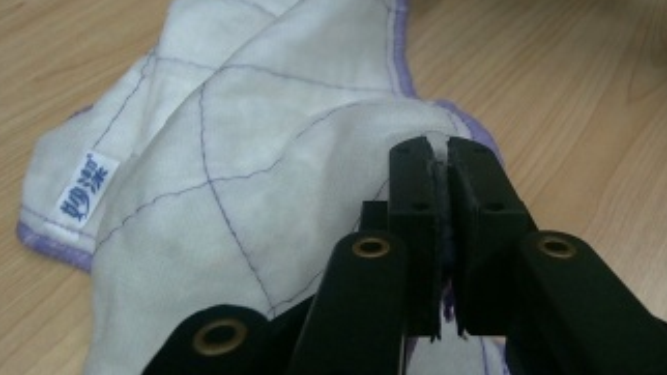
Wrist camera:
Input: Which side of the cloth at pixel 199,185 do I nudge, right or left, so it ends up farther from the middle of the image?
Output: Right.
Input: For a narrow frame that holds only half the photo, right or left, which half should go in so the part of the cloth at pixel 199,185 is excluded?
Output: Right.
